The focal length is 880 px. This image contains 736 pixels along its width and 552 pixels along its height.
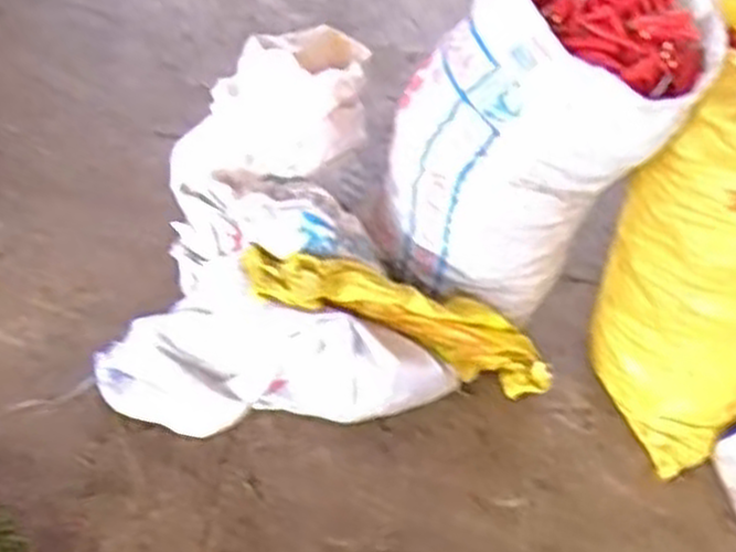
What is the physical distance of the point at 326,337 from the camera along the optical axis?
1.435 m

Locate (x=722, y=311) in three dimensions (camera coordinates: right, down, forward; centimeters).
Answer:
(61.7, 6.2, 151.5)

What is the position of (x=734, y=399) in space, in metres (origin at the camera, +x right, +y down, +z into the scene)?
(0.692, 0.232, 1.637)

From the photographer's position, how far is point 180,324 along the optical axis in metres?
1.522

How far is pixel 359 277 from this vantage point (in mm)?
1455

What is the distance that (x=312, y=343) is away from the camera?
4.701ft

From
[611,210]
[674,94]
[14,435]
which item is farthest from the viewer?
[611,210]

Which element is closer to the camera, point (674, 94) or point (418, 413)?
point (674, 94)

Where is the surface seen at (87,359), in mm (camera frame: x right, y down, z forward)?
(-492, 147, 1566)

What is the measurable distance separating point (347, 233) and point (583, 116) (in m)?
0.452

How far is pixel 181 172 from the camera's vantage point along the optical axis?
1.691 metres

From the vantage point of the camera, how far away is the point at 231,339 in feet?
4.834

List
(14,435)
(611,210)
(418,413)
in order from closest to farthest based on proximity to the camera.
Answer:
(14,435) → (418,413) → (611,210)

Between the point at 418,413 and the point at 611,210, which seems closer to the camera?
the point at 418,413

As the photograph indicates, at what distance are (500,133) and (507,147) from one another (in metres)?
0.032

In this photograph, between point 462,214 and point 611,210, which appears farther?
point 611,210

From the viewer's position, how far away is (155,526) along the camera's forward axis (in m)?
1.435

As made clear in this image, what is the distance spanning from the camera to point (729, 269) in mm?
1453

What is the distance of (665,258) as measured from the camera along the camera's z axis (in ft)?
4.902

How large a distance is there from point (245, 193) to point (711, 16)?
2.714ft

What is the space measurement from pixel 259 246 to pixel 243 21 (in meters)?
1.161

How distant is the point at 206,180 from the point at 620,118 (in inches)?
30.33

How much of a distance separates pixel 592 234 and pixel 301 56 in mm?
751
